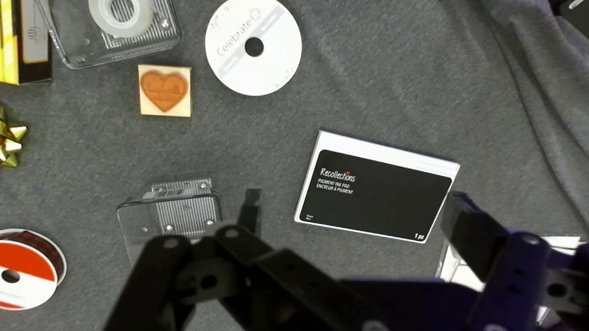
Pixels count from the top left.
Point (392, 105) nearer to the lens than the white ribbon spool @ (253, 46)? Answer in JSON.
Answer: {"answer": false}
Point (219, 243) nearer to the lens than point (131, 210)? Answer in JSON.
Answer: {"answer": true}
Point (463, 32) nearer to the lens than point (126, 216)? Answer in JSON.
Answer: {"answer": false}
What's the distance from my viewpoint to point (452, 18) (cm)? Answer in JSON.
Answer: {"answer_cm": 38.8}
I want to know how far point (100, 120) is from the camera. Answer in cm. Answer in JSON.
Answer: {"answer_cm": 37.6}
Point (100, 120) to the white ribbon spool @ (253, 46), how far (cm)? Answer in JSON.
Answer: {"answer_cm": 19.0}
